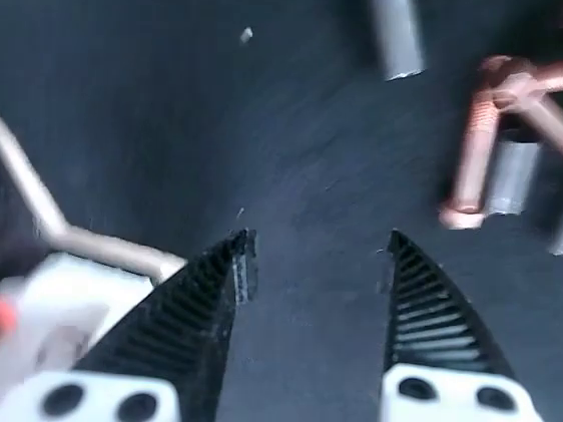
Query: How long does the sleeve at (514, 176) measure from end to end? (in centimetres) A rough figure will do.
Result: 3 cm
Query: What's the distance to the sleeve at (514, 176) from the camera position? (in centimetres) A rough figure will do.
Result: 20 cm
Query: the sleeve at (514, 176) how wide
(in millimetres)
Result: 19 mm
